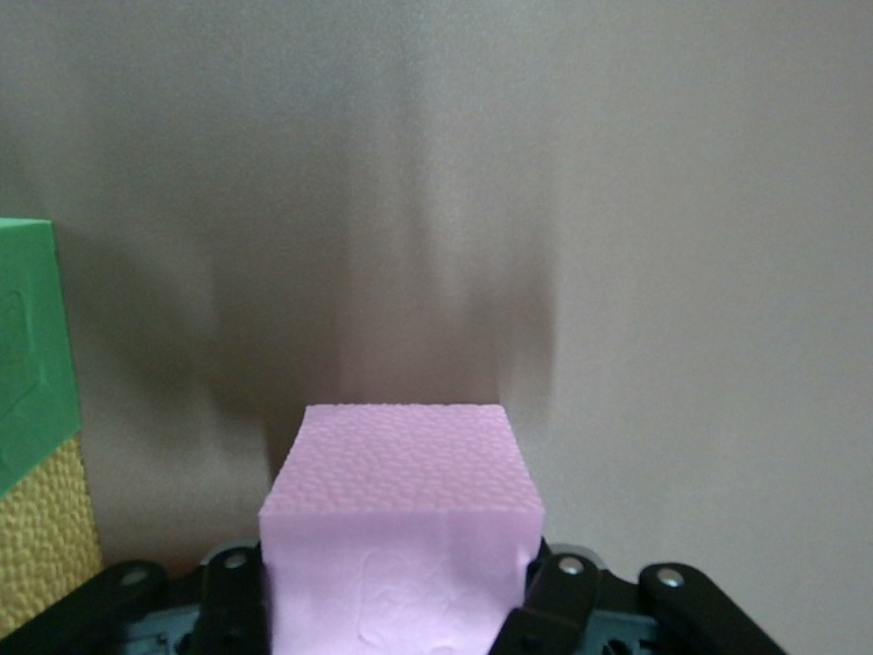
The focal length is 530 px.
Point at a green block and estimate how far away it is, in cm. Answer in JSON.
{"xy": [41, 416], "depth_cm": 13.2}
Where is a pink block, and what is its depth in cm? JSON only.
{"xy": [401, 512], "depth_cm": 10.5}
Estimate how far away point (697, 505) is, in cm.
18.8
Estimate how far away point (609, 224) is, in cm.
15.6
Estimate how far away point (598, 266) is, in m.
0.159
